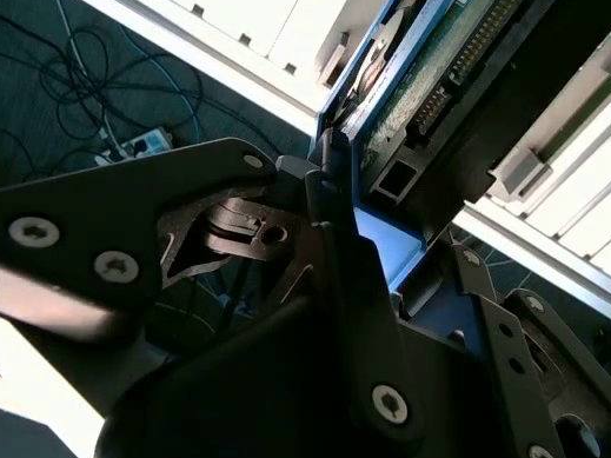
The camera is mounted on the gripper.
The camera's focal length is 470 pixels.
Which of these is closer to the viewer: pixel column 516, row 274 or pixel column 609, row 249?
pixel column 609, row 249
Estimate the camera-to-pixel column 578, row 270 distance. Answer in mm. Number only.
430
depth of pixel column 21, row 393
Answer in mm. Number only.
75
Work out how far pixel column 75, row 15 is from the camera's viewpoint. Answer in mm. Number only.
1169
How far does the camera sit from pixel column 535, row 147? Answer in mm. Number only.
362
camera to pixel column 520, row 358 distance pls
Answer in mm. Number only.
90
